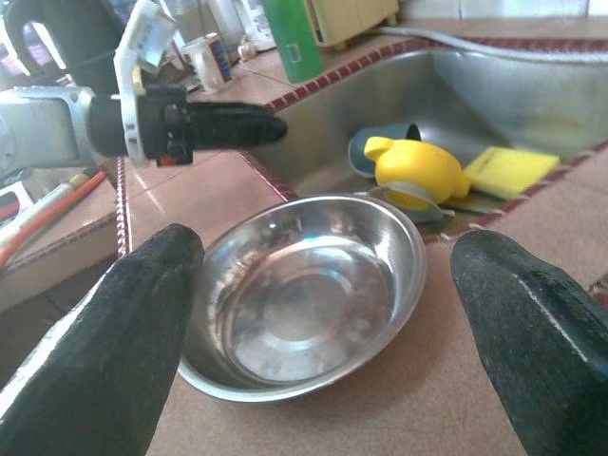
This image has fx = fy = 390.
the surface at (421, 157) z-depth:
43.9 cm
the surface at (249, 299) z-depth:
24.4 cm
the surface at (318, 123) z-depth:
58.6 cm
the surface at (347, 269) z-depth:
23.2 cm
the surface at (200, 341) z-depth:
21.6 cm
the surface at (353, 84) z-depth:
58.4 cm
